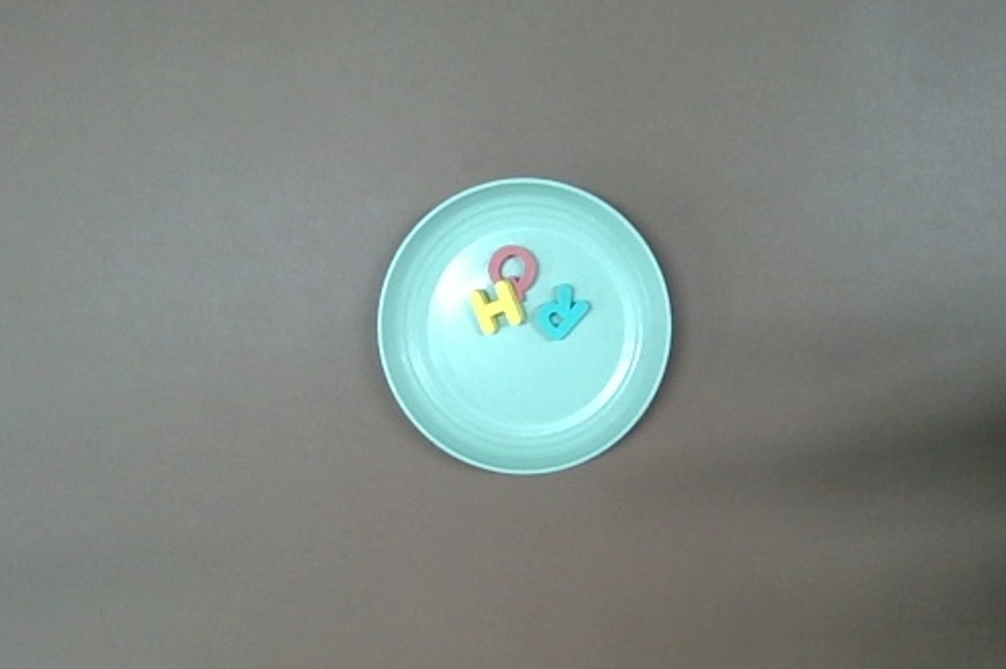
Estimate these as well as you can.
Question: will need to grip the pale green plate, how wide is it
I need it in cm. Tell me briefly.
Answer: The pale green plate measures 20.0 centimetres across.

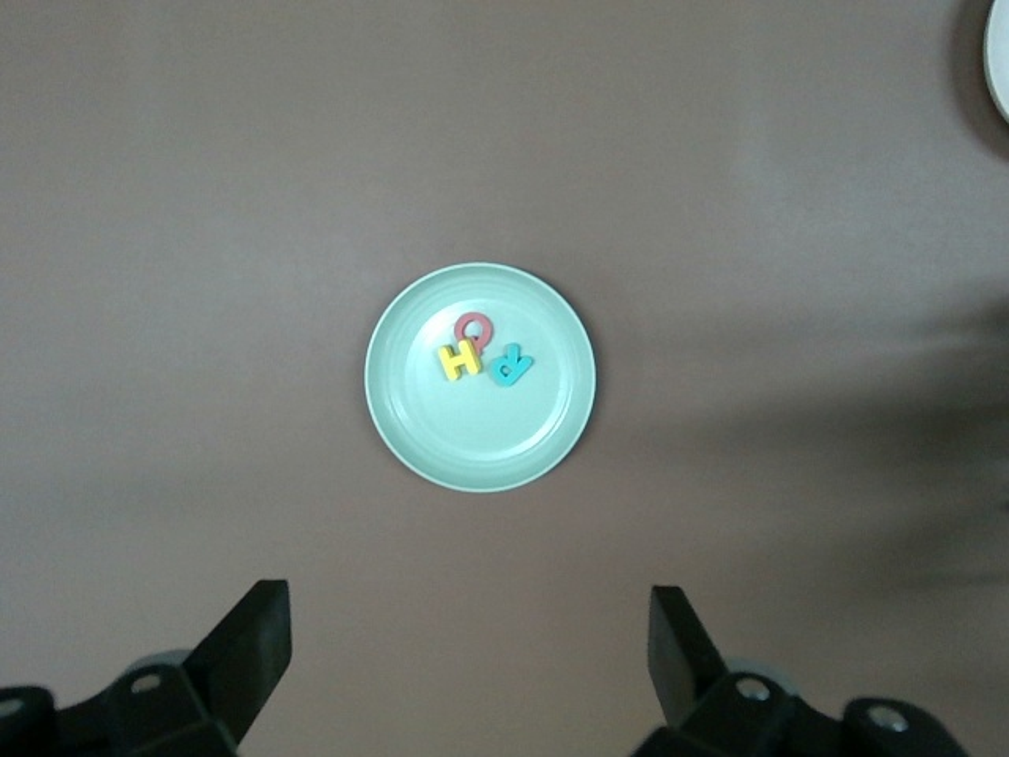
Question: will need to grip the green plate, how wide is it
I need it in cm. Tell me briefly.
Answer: The green plate measures 20.0 centimetres across.

